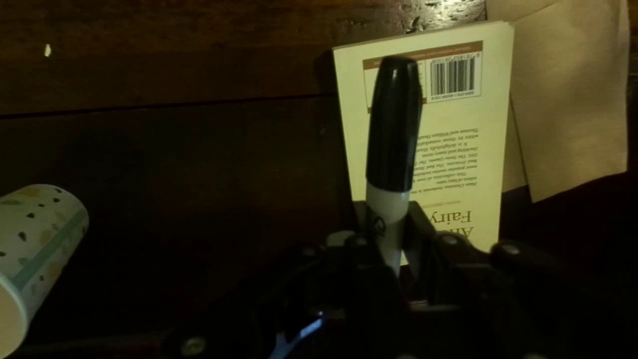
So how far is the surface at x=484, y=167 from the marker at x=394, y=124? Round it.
They're about 0.20 meters apart.
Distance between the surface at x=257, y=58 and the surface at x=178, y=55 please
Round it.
The distance is about 0.06 meters.
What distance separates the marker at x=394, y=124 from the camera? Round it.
Roughly 0.14 meters from the viewpoint.
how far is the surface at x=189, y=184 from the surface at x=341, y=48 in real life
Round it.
Around 0.17 meters, point to point.
